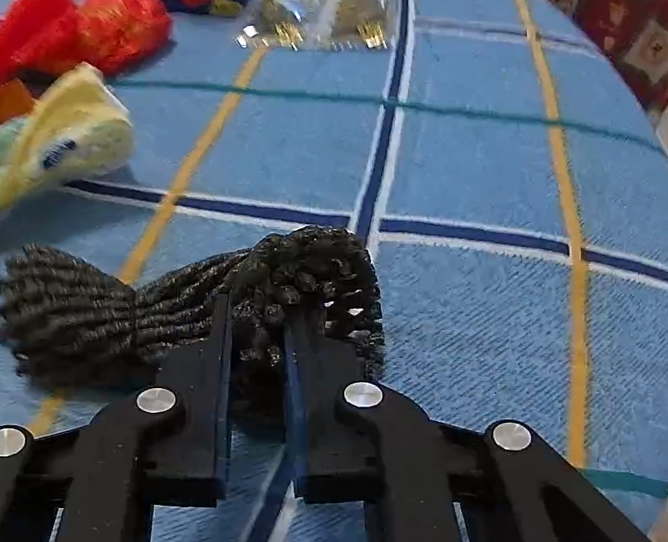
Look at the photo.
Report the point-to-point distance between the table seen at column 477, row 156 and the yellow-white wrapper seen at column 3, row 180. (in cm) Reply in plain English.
The table seen at column 477, row 156 and the yellow-white wrapper seen at column 3, row 180 are 19.3 cm apart.
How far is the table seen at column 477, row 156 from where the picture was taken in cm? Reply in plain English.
The range from the camera to the table seen at column 477, row 156 is 19.6 cm.
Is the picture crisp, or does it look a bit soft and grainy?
It looks a bit soft and grainy, though the main shapes are still clear.
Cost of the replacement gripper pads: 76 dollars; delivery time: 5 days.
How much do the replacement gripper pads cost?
The replacement gripper pads cost 76 dollars.
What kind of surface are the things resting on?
They are resting on a blue cloth with a plaid pattern of navy, white, yellow and teal lines.
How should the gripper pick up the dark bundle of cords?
Close gently around it and lift slowly.
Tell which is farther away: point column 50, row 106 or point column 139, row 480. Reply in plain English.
Depth comparison of point column 50, row 106 and point column 139, row 480: the farther is point column 50, row 106.
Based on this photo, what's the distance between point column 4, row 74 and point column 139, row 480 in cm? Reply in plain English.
From point column 4, row 74 to point column 139, row 480 it is 26.6 cm.
